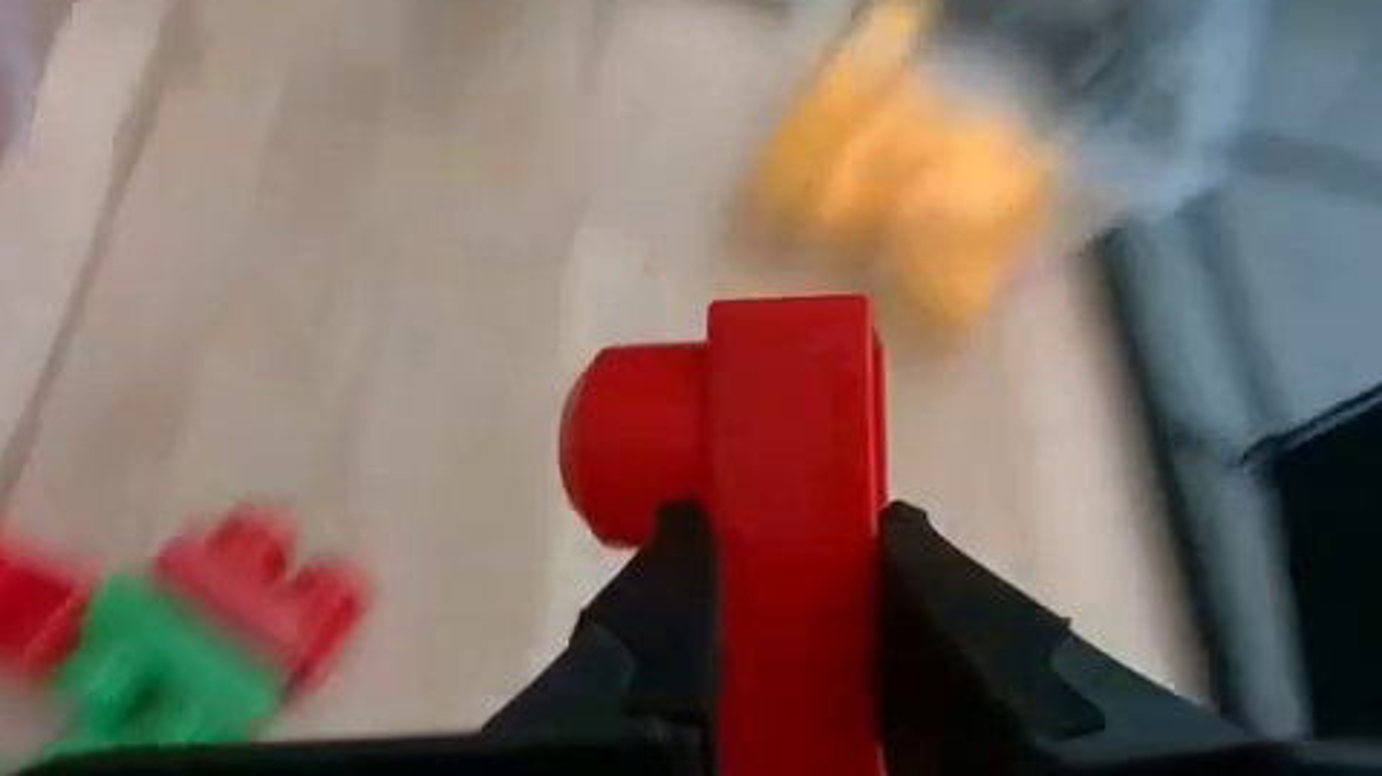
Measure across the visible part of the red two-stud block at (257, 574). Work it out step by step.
True span ≈ 5.9 cm
Endpoints: (206, 531), (343, 647)
Apparent span = √((343 − 206)² + (647 − 531)²) = 180 px
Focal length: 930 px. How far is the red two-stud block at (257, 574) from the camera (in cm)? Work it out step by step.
Depth = focal length × true span / apparent span = 930 × 5.9 / 180 = 30.5 cm
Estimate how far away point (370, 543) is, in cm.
34.8
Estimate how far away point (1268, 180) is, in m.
2.19
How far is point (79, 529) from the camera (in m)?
0.32
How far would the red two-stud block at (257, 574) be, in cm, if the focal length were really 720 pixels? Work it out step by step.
Depth = focal length × true span / apparent span = 720 × 5.9 / 180 = 23.6 cm
